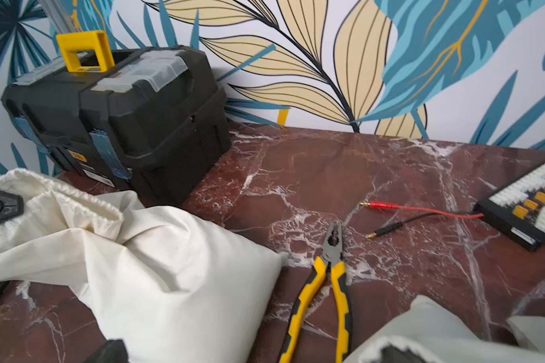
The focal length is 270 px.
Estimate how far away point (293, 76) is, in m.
0.487
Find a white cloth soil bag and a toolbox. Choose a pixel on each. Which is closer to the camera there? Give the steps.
White cloth soil bag: at (174, 281), depth ≈ 25.0 cm
Toolbox: at (131, 125), depth ≈ 35.0 cm
Compare the depths: 25.0 < 35.0
Closer to the camera: white cloth soil bag
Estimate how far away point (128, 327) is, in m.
0.237
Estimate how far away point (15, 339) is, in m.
0.350
